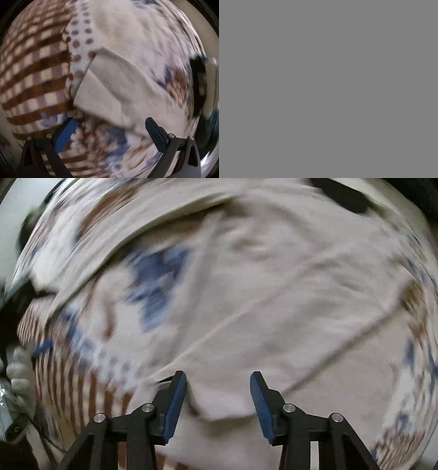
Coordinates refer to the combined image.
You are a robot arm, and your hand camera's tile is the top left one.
Operator: Give the depth of point (170, 129) relative to the camera. Give it in cm.
Robot: 17.6 centimetres.
Operator: how much farther is point (149, 36) compared to point (42, 53)
Give it in cm.
Robot: 6.0 centimetres.
Operator: At what distance from the camera does point (170, 128) appear, in cm?
Robot: 17.6 centimetres.
Operator: How far into the scene is point (154, 30), counting from the camera, in cm?
Robot: 15.6 centimetres.
Operator: Which has more distance from the camera: point (151, 52) or point (56, 48)?
Robot: Point (151, 52).
